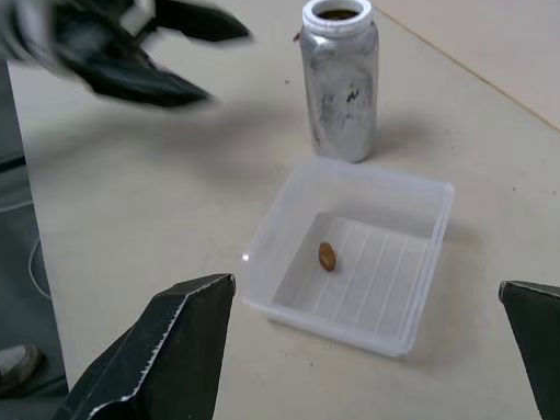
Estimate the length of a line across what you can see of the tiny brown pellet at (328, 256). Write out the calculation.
Real size ≈ 1.9 cm
Edge pixels: (328, 242), (328, 271)
Size in pixels = 271 − 242 = 29 px
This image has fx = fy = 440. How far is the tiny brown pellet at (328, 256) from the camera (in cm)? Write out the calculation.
Distance = focal length × real size ÷ size in pixels = 440 × 1.9 ÷ 29 = 28.8 cm
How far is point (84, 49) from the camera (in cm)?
27.4
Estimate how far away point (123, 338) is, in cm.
6.9
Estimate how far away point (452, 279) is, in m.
0.268
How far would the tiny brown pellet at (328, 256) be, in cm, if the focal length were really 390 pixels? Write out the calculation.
Distance = focal length × real size ÷ size in pixels = 390 × 1.9 ÷ 29 = 25.6 cm
